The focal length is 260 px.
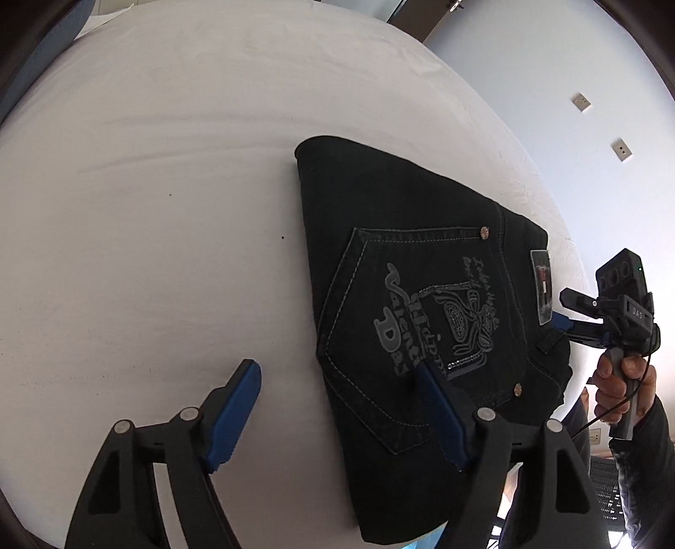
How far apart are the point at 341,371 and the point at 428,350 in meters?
0.049

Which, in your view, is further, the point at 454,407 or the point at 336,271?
the point at 336,271

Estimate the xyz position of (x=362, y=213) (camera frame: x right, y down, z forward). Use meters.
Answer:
(0.015, -0.043, 0.141)

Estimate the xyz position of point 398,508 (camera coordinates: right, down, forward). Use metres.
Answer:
(0.033, 0.116, 0.099)

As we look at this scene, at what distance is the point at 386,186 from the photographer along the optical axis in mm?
151

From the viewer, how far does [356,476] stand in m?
0.108

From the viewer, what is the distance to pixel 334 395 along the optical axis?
0.374 ft

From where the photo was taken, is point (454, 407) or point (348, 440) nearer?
point (454, 407)

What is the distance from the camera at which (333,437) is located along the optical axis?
4.84 inches

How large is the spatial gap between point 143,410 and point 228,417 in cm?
6.0

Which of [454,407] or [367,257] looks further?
[367,257]

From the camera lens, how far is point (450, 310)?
0.141 m

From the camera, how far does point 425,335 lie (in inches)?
5.18

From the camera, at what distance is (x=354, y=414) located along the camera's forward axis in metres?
0.111

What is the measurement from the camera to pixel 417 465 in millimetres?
109

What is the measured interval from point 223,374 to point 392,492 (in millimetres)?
106

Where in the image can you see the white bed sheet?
[168,211]

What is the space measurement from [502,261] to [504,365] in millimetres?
80
